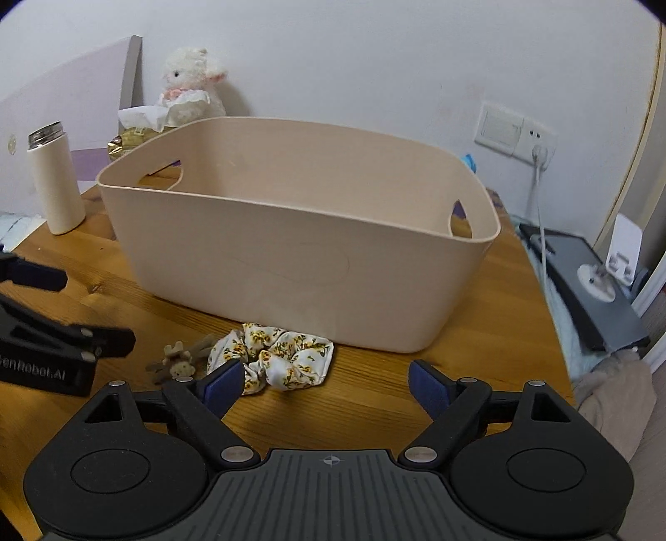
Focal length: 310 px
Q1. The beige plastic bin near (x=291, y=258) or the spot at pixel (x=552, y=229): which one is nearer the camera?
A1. the beige plastic bin near (x=291, y=258)

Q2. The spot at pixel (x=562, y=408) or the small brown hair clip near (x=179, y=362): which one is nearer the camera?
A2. the spot at pixel (x=562, y=408)

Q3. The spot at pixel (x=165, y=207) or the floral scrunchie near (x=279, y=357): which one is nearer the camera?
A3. the spot at pixel (x=165, y=207)

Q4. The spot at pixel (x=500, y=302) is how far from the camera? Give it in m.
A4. 0.305 m

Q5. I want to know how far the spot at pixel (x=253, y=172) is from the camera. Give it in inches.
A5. 13.7 in

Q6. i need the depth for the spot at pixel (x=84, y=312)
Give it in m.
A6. 0.227 m

